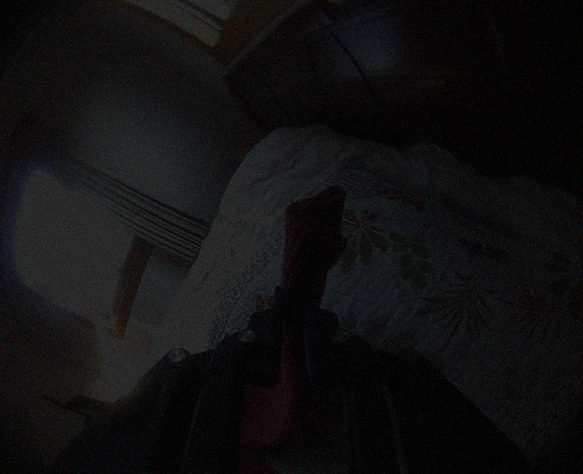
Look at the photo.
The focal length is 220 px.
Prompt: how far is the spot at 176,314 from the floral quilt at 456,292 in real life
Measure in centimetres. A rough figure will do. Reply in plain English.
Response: They're about 141 cm apart.

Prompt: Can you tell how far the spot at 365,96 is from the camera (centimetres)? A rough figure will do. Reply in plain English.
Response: About 50 cm from the camera.

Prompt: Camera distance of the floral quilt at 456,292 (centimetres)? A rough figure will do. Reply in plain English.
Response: Close to 21 cm.

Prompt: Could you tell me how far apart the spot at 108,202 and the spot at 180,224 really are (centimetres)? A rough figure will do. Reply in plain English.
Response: Close to 68 cm.

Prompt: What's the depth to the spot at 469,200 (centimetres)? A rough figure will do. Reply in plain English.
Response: I'd estimate 35 cm.

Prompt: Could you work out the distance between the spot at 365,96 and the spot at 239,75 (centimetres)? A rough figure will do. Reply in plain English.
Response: ~78 cm

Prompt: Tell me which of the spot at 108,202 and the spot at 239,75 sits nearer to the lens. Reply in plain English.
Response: Looks like the spot at 239,75.

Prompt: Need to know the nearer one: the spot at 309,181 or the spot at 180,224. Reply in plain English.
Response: That would be the spot at 309,181.

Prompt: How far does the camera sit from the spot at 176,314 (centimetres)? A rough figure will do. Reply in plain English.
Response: 120 cm from the camera.

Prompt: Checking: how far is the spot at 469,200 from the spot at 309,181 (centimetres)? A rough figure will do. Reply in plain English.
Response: About 48 cm apart.

